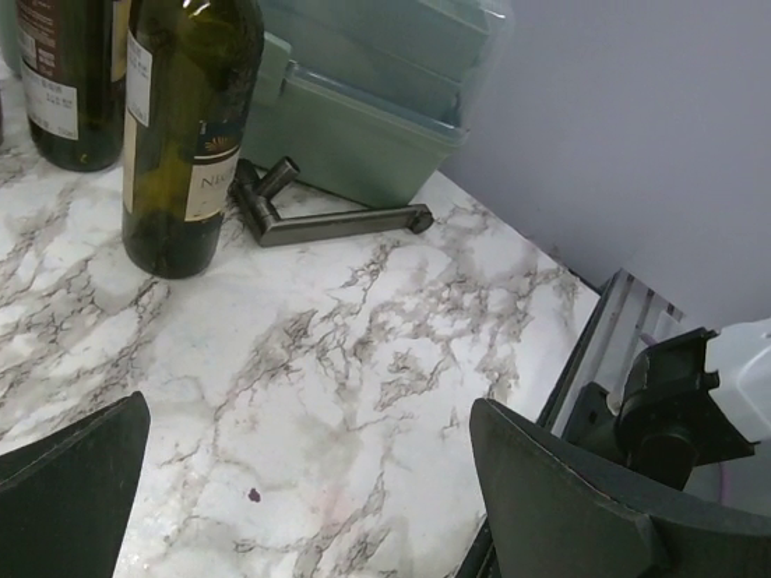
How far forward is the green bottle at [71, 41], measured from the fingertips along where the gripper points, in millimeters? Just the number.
314
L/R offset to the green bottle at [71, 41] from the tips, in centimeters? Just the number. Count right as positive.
-17.1
